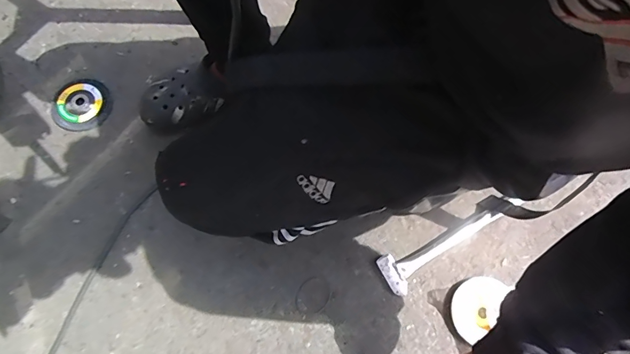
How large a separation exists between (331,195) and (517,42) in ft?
0.726

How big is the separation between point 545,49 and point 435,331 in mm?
414

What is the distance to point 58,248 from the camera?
1.949ft

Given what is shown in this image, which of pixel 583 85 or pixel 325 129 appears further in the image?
pixel 325 129

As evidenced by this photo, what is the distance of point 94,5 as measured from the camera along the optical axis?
0.734 meters

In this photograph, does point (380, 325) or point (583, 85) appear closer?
point (583, 85)

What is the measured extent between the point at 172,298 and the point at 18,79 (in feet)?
1.515

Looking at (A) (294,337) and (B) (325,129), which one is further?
(A) (294,337)

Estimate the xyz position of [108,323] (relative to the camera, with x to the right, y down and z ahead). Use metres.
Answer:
(-0.295, 0.209, 0.564)

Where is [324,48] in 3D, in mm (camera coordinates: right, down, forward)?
(9, -124, 379)

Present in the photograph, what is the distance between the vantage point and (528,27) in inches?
13.21

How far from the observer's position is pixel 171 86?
2.096 feet

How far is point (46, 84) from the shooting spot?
2.223ft

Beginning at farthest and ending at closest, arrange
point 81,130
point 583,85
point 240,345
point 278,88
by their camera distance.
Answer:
point 81,130
point 240,345
point 278,88
point 583,85

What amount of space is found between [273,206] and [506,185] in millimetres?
232

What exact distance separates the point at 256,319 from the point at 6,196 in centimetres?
43.0

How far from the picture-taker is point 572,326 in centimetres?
33.0

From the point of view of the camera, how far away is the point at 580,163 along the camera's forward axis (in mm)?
315

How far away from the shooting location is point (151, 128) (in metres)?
0.648

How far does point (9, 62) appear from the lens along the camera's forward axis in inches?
27.08

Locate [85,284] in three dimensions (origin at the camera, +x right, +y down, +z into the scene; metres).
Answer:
(-0.335, 0.158, 0.578)

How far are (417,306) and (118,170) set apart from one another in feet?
1.701

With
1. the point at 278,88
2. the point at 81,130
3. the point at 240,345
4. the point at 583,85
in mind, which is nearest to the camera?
the point at 583,85
